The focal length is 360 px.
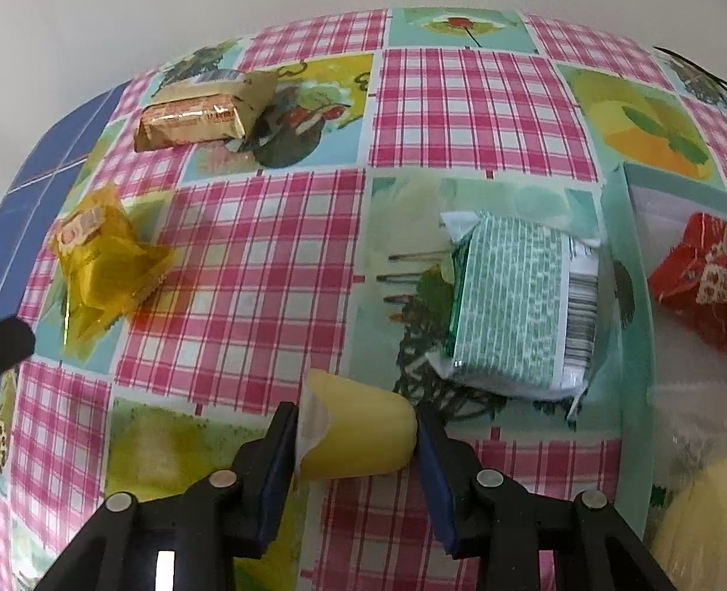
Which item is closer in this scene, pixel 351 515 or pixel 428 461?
pixel 428 461

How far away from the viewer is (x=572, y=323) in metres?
0.10

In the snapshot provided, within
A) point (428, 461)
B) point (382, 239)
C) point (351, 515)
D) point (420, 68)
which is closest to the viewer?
point (428, 461)

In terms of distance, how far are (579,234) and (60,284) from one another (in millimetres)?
327

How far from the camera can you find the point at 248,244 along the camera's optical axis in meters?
0.17

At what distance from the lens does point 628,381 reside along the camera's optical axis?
107 millimetres

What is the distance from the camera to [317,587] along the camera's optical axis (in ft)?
0.33

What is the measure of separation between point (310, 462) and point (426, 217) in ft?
0.37

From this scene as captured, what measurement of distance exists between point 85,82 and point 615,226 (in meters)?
0.60

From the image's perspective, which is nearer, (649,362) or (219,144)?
(649,362)

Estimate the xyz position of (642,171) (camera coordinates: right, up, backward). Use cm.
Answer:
(12.8, 5.9, -12.0)

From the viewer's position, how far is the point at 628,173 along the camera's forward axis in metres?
0.12

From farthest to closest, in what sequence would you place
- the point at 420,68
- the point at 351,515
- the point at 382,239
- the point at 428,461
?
1. the point at 420,68
2. the point at 382,239
3. the point at 351,515
4. the point at 428,461

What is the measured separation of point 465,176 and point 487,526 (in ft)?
0.49

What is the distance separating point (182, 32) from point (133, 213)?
0.843 feet

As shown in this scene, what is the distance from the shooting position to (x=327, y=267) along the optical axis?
0.16 m

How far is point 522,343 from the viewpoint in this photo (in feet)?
0.34

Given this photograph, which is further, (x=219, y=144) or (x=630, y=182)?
(x=219, y=144)

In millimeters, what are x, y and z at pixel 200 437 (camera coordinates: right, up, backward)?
(-70, -60, -134)

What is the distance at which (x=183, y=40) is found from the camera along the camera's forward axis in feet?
0.94

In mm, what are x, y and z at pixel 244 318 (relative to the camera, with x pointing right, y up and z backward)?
(-53, -10, -153)

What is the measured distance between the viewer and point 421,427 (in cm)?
10.2

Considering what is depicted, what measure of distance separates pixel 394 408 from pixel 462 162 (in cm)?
12.3
